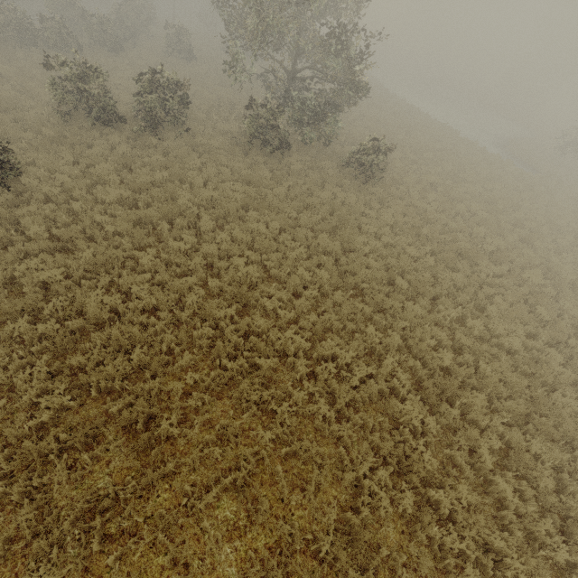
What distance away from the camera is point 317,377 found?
24.7 feet

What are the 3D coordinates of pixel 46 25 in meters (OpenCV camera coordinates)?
(-17.03, -18.49, 20.30)

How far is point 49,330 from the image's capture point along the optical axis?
6.63m

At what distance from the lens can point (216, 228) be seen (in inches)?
416

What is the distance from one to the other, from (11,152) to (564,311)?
20909 millimetres

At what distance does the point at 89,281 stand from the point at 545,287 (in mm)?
17216

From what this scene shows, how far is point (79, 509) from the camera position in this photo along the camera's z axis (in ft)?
15.6

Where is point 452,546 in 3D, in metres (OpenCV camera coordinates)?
(2.93, 4.60, 5.16)

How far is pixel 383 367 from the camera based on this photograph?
25.5ft

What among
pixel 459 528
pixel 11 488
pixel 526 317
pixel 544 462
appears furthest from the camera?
pixel 526 317

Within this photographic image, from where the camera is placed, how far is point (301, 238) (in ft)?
36.9

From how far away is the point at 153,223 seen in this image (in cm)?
1037

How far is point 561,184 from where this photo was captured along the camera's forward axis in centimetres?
2367

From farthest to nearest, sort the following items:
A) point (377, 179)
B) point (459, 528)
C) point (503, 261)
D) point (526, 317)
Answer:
point (377, 179) > point (503, 261) > point (526, 317) > point (459, 528)

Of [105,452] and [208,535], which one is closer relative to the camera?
[208,535]

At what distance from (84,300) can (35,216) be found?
3.73 m

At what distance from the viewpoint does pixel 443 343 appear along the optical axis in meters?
8.98

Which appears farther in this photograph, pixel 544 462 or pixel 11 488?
pixel 544 462

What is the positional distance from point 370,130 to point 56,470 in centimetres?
2713

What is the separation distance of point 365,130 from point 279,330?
21634 millimetres

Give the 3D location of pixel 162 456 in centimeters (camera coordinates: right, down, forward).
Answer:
(-249, 329, 568)

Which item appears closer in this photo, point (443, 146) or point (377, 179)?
point (377, 179)
